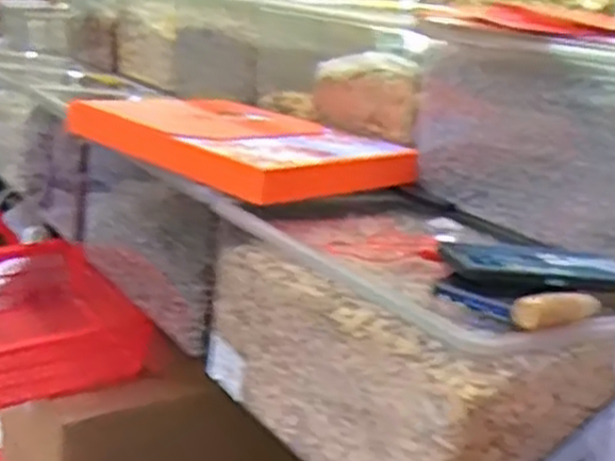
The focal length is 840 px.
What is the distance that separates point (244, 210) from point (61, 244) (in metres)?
0.70

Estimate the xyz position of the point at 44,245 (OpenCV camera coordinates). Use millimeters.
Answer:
(-459, 26, 1454)

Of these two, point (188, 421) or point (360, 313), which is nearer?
point (360, 313)

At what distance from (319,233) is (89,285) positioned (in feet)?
2.46

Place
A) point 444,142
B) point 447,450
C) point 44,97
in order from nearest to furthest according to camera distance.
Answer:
1. point 447,450
2. point 444,142
3. point 44,97

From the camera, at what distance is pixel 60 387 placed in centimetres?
119.3

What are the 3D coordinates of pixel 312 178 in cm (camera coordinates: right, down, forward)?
(0.5, -5.5, 90.0)

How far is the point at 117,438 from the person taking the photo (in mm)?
1225

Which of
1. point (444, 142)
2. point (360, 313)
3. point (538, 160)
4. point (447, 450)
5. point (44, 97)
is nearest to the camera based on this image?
point (447, 450)

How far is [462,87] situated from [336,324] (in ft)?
1.11

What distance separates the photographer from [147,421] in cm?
123.5

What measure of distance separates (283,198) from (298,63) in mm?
582

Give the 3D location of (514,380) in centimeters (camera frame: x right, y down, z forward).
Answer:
(15.0, 10.9, 61.5)

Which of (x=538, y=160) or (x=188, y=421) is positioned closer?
(x=538, y=160)

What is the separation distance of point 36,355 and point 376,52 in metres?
0.62

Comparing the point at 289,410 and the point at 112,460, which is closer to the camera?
the point at 289,410

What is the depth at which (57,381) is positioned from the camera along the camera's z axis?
118.7cm

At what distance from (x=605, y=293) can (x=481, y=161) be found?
25.6 centimetres

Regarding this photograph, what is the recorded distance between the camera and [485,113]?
89.3 cm

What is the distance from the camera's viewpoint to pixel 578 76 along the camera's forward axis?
77.5 cm

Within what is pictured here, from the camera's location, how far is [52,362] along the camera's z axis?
116.3cm

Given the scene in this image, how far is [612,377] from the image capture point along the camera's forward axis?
2.209 ft

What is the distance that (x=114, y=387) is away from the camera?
122.0cm
